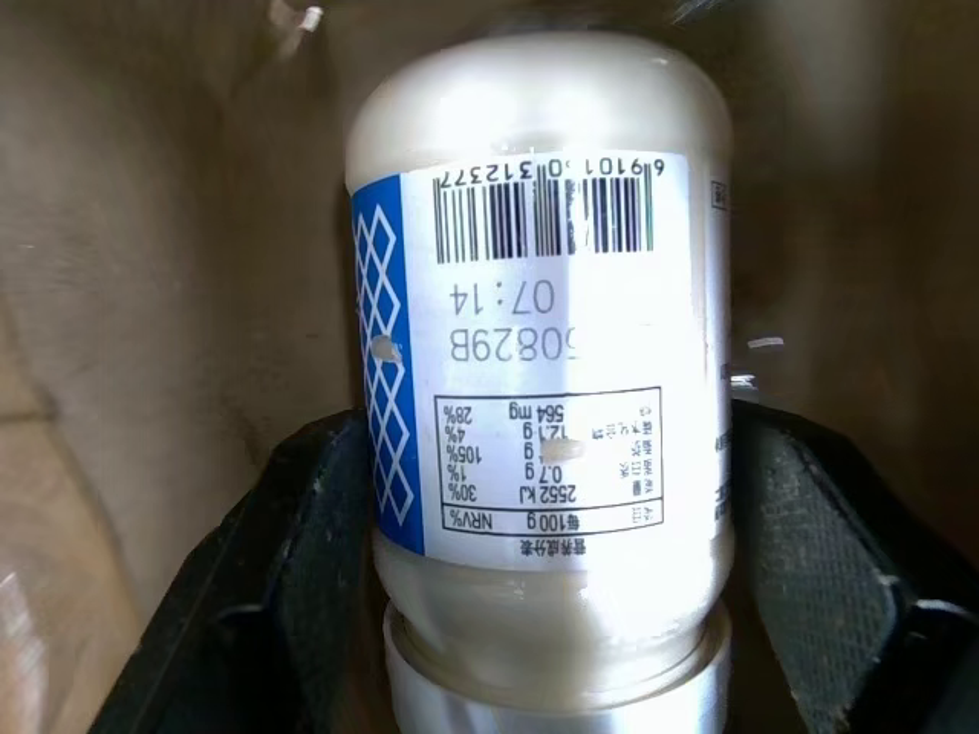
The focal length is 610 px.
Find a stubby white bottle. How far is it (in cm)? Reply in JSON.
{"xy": [539, 175], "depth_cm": 7.1}
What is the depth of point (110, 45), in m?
0.10
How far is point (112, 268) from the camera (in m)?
0.10
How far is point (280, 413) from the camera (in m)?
0.11
